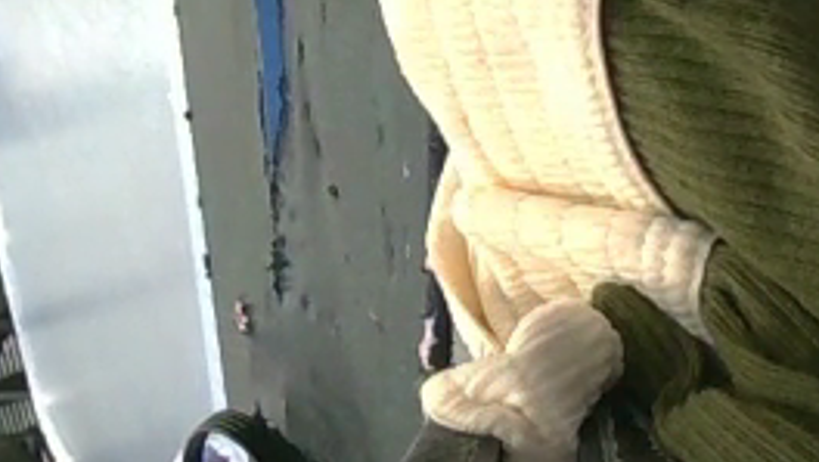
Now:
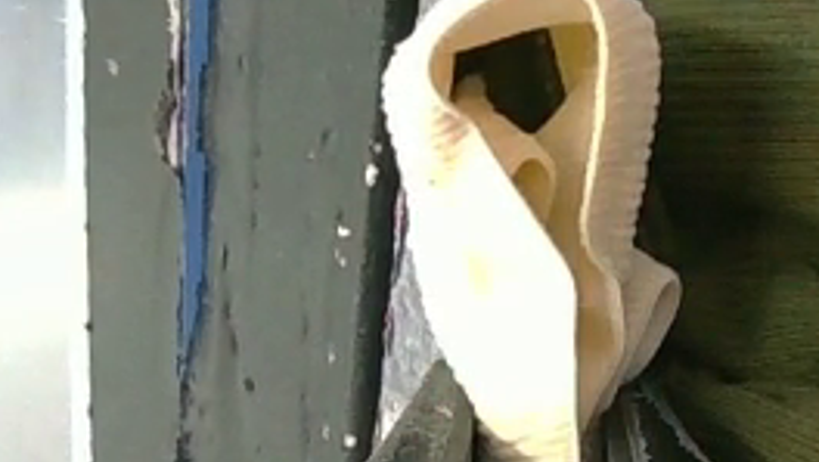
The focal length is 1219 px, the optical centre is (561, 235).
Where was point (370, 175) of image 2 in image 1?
out of view
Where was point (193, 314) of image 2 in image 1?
[277, 112]
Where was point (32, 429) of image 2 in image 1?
[158, 211]
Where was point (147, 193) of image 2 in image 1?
out of view
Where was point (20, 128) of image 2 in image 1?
out of view
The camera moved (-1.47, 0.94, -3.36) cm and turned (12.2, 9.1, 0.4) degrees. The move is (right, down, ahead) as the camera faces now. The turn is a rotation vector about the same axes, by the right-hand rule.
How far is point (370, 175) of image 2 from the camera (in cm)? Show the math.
Match in image 1: out of view, so can't triangulate
Estimated depth ≈ 20.9 cm
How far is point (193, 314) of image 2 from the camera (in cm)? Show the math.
Match in image 1: (277, 112)
Lens distortion: small
Corrected for the turn = (277, 112) rotated by (-12.2, -9.1, -0.4) degrees = (62, 376)
Disparity in x = 62 − 193 = -131 px
Pixels from centre = 62 − 561 = -499 px
Depth = (focal length × move right − pixels from centre × move ahead) / disparity = (1219 × (-1.47) − (-499) × (-3.36)) / (-131) = (-1791.93 − 1676.64) / (-131) = -3468.57 / (-131) = 26.5 cm
